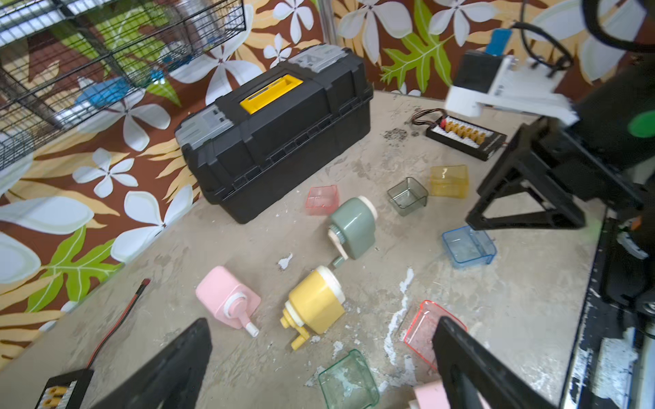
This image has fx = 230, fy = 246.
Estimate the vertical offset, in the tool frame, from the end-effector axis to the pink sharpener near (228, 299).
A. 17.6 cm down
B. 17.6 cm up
A
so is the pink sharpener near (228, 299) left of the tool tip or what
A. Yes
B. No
A
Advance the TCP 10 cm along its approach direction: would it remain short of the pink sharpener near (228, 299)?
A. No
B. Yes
B
